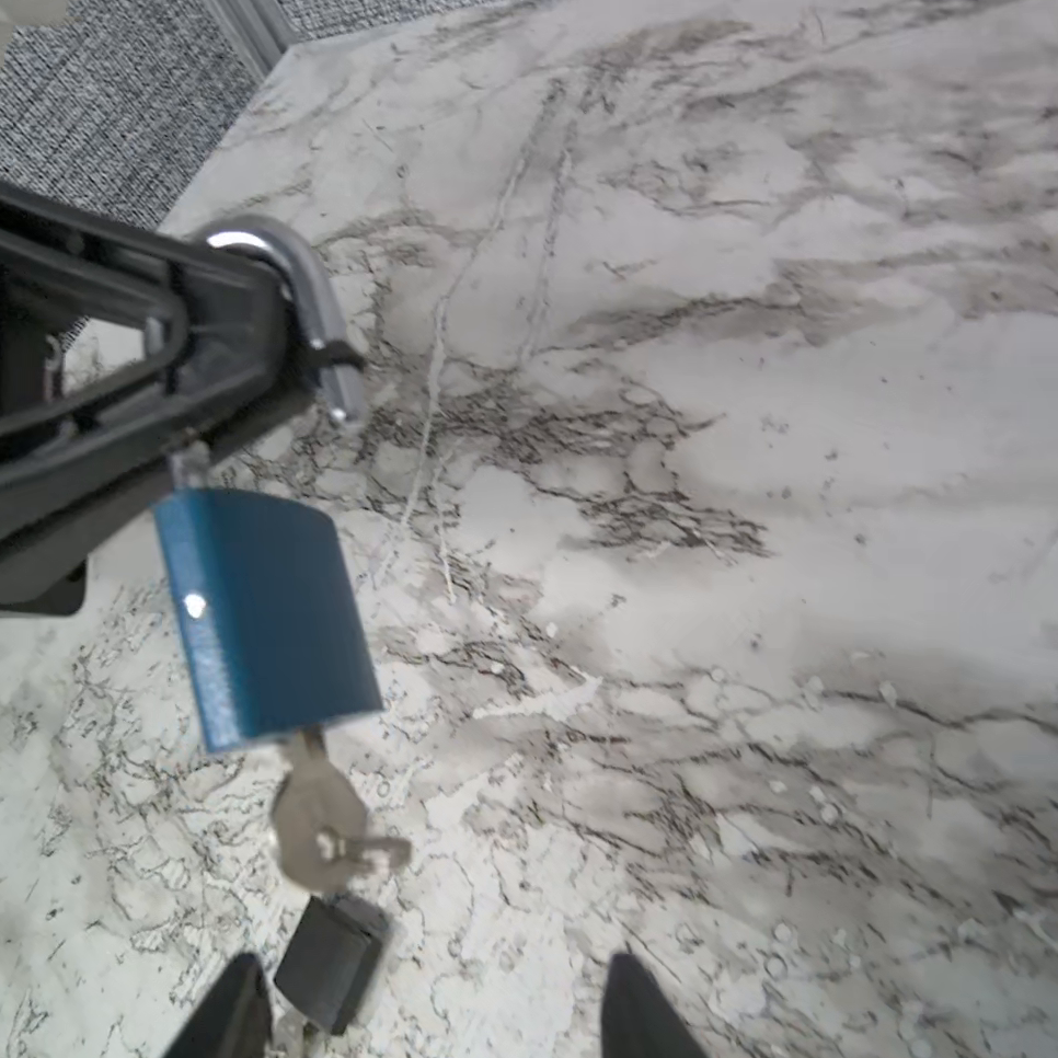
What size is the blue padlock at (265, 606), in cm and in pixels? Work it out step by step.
Physical size ≈ 3.4 cm
Edge pixels: (238, 490), (295, 732)
Apparent size = √((295 − 238)² + (732 − 490)²) = 249 px
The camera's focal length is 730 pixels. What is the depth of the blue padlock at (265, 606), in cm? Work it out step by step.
Distance from the camera = focal length × physical size / apparent size = 730 × 3.4 / 249 = 10.0 cm
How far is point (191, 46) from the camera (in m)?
0.660
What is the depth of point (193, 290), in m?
0.103
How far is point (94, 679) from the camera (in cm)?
37.7
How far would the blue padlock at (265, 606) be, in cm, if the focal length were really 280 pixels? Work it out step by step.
Distance from the camera = focal length × physical size / apparent size = 280 × 3.4 / 249 = 3.8 cm
